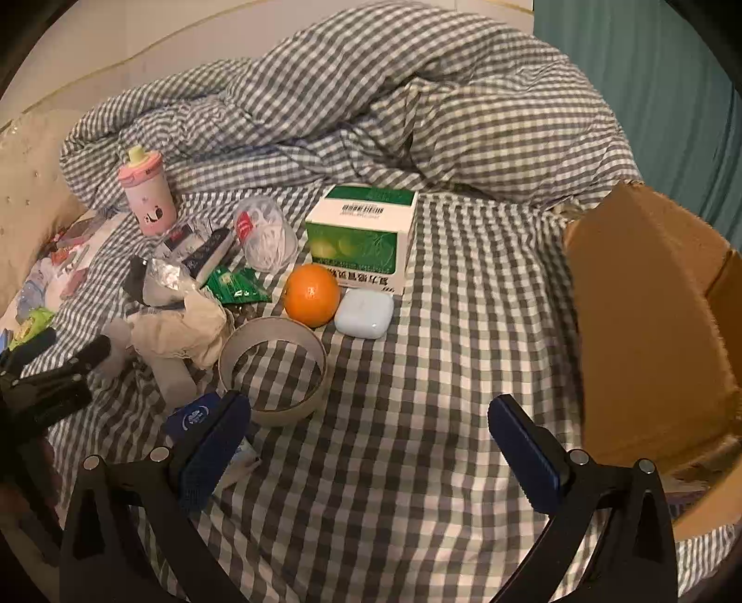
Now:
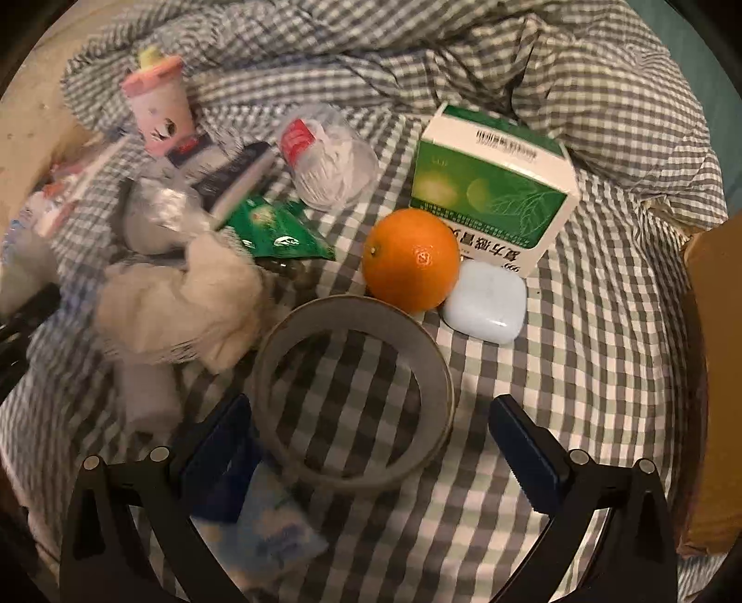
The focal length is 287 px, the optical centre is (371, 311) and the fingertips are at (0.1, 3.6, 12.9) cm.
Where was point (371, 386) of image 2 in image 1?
[289, 370]
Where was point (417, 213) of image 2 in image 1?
[308, 266]
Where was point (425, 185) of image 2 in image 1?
[316, 247]
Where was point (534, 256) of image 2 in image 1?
[399, 278]
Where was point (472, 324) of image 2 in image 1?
[353, 329]
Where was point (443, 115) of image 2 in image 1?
[325, 198]
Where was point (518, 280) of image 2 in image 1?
[386, 297]
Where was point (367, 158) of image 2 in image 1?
[291, 232]
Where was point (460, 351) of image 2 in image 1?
[347, 347]
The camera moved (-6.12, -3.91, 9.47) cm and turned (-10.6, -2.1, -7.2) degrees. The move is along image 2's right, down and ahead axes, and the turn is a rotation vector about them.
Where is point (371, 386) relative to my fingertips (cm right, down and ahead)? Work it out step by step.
In image 1: (289, 370)
Lens distortion: small
Without the rotation = (289, 370) rotated by (10.6, 2.1, 7.2) degrees = (298, 306)
Parallax in y = 306 - 386 = -80 px
Pixels from centre = 306 - 311 = -5 px
Depth = (focal length · move down - pixels from centre · move ahead) / parallax = (287 · (-3.91) - (-5) · 9.47) / (-80) = (-1122.17 - (-47.35)) / (-80) = -1074.82 / (-80) = 13.4 cm
Right of the camera = (x - centre x) · depth / focal length = (371 - 371) · 13.4 / 287 = 0.0 cm
Down from the camera = (y - centre y) · depth / focal length = (386 - 311) · 13.4 / 287 = 3.5 cm
From the fingertips = (right, down, depth) - fingertips = (0.0, 3.5, 13.4) - (0.1, 3.6, 12.9) = (-0.1, -0.1, 0.5) cm
Would closing now pinch that exact spot? yes
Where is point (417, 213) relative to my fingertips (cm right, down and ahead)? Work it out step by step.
In image 1: (308, 266)
Lens distortion: small
Without the rotation = (308, 266) rotated by (10.6, 2.1, 7.2) degrees = (326, 203)
Parallax in x = 326 - 417 = -91 px
Pixels from centre = 326 - 371 = -45 px
Depth = (focal length · move right - pixels from centre · move ahead) / parallax = (287 · (-6.12) - (-45) · 9.47) / (-91) = (-1756.44 - (-426.15)) / (-91) = -1330.29 / (-91) = 14.6 cm
Right of the camera ≈ 2.5 cm
Down from the camera ≈ -5.3 cm
From the fingertips = (right, down, depth) - fingertips = (2.5, -5.3, 14.6) - (0.1, 3.6, 12.9) = (2.4, -8.9, 1.7) cm
Would closing now pinch that exact spot? no
